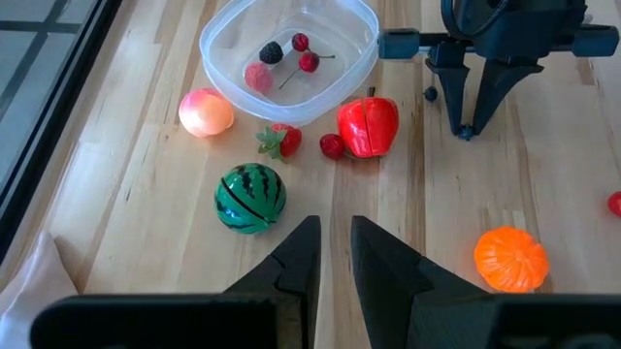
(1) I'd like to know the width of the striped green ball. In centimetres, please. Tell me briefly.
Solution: Around 5.6 cm across.
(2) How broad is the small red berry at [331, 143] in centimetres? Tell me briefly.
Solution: 2.4 cm, roughly.
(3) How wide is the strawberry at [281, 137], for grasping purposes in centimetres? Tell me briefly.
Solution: About 3.9 cm, judging by the image.
